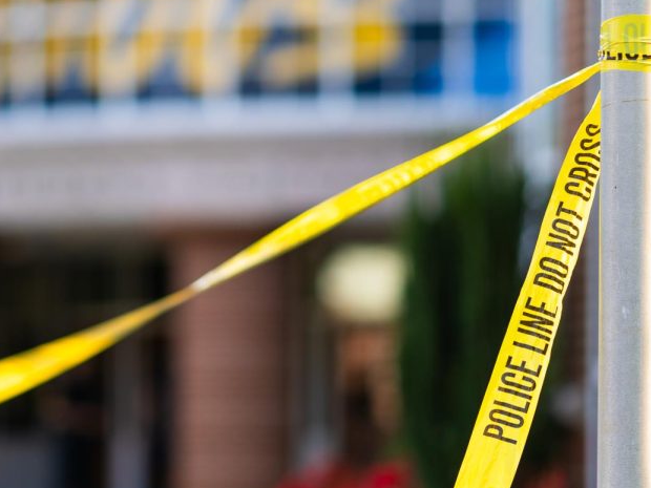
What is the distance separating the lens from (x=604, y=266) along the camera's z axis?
5.45m

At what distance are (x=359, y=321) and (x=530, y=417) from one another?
2260 cm

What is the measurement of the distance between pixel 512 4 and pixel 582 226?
19530mm

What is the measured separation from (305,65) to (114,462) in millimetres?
7013

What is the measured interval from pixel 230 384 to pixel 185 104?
316 centimetres

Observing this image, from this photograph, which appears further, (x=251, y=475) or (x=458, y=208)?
(x=251, y=475)

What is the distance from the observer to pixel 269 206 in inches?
1000

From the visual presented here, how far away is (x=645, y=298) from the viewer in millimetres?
5400

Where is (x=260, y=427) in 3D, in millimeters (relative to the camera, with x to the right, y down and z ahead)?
(-717, 2039, 25713)

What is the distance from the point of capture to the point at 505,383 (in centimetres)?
574

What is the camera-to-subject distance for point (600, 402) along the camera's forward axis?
17.9 feet

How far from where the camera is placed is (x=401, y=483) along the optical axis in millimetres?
15601

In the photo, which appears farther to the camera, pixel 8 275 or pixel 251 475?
pixel 8 275

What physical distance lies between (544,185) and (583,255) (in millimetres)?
1725

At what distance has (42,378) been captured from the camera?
21.8ft

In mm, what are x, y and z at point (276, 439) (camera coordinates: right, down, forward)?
(-543, 2170, 25751)

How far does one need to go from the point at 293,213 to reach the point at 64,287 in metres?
5.90

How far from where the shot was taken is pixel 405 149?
24915mm

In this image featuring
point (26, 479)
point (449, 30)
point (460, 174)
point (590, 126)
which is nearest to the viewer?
point (590, 126)

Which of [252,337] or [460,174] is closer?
[460,174]

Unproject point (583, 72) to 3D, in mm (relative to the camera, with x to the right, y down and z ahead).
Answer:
(682, -453, 6125)

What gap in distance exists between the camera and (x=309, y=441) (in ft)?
91.9

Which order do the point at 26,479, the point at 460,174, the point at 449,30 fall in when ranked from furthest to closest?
the point at 26,479 → the point at 449,30 → the point at 460,174
